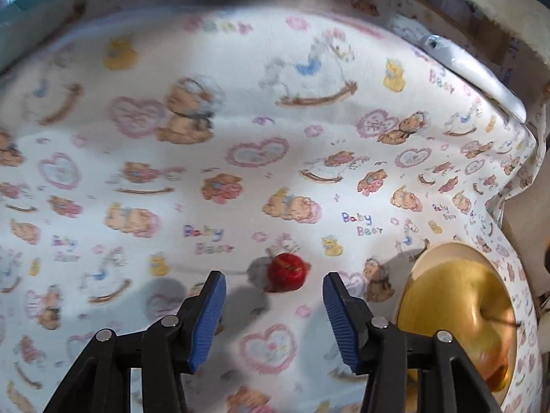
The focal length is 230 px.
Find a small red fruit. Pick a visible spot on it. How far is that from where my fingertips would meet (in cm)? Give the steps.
Where the fingertips would meet: pixel (271, 276), depth ≈ 13.1 cm
Small red fruit: pixel (286, 272), depth ≈ 14.4 cm
Ahead = object depth − fingertip depth = 14.4 − 13.1 = 1.3 cm
Right of the fingertips ≈ 1.0 cm
Down from the fingertips ≈ 0.1 cm
Distance = √(ahead² + right² + down²) = √(1.3² + 1.0² + 0.1²) = 1.6 cm
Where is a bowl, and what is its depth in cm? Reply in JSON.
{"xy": [459, 246], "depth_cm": 16.8}
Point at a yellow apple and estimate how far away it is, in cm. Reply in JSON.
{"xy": [459, 305], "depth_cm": 8.4}
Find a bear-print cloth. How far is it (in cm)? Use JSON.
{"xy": [235, 153], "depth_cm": 12.8}
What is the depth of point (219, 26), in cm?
7.2
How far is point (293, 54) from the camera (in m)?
0.083
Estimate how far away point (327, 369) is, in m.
0.127
